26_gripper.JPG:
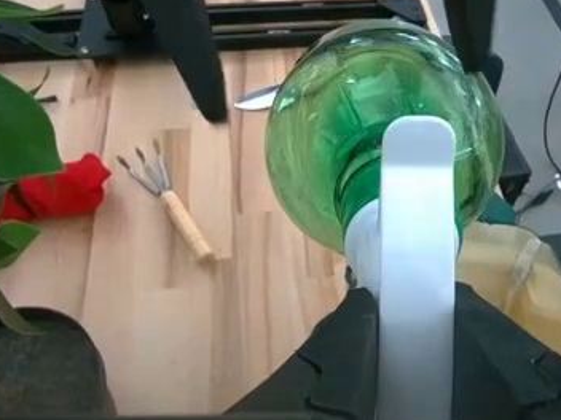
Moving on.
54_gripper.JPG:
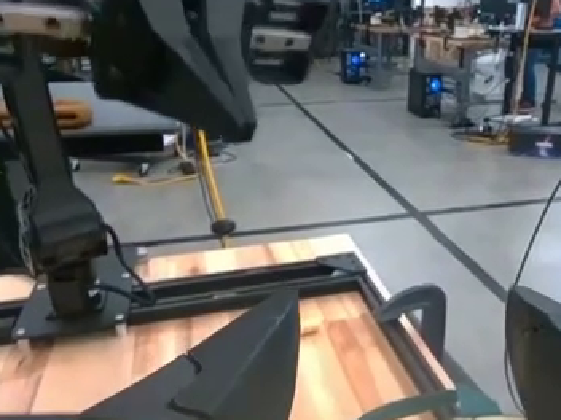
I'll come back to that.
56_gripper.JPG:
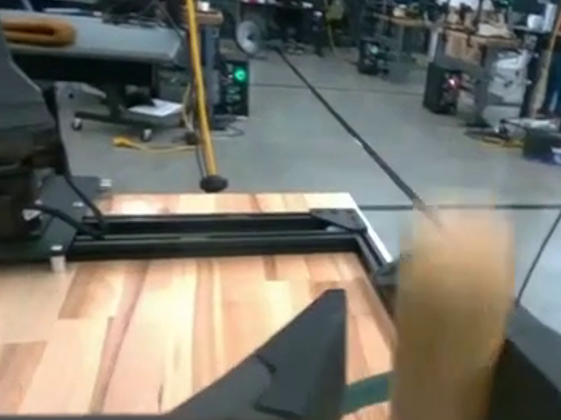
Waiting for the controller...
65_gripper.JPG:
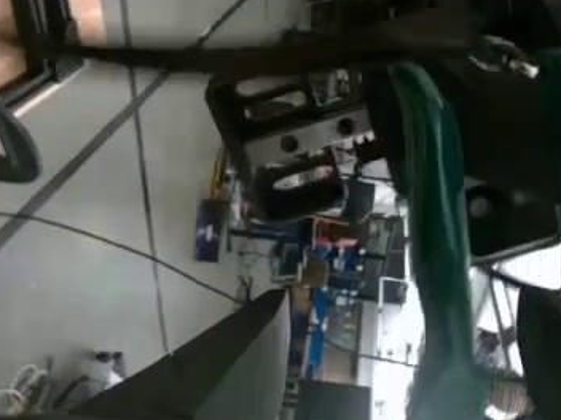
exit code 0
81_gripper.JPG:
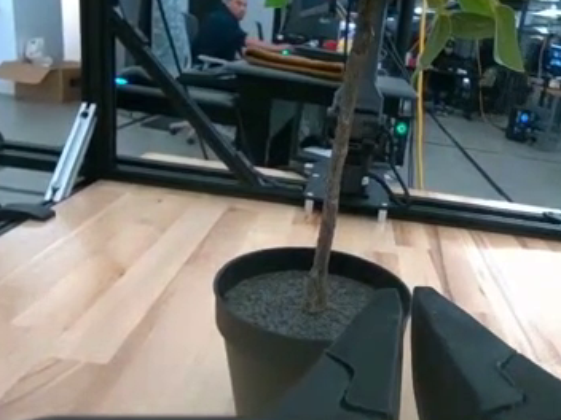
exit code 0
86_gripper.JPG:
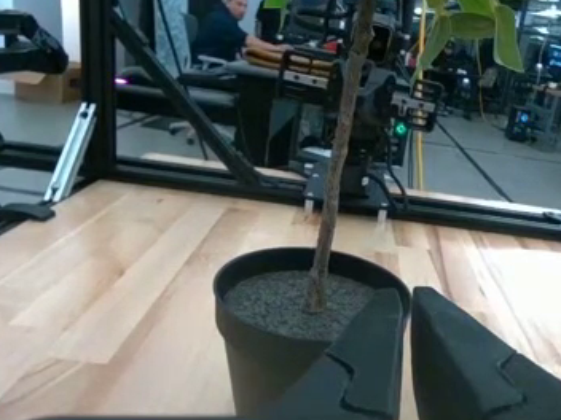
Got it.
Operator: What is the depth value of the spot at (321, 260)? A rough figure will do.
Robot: 31 cm.
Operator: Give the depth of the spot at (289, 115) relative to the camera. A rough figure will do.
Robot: 133 cm.
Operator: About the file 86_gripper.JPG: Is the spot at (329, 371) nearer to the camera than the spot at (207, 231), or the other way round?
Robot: The spot at (329, 371).
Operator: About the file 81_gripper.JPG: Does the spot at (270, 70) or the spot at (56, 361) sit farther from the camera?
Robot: The spot at (270, 70).
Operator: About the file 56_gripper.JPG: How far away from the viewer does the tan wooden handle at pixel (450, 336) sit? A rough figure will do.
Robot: 8 cm.
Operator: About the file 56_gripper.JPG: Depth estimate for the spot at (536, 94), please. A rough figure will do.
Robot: 439 cm.
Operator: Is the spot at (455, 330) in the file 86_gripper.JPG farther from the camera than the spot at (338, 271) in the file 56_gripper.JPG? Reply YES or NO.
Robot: NO.
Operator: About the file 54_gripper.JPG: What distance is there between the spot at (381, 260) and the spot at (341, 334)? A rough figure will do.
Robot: 200 cm.
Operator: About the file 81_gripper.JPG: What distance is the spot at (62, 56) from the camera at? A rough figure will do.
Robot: 610 cm.
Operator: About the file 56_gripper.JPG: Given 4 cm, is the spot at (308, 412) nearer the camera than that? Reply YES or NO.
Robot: NO.
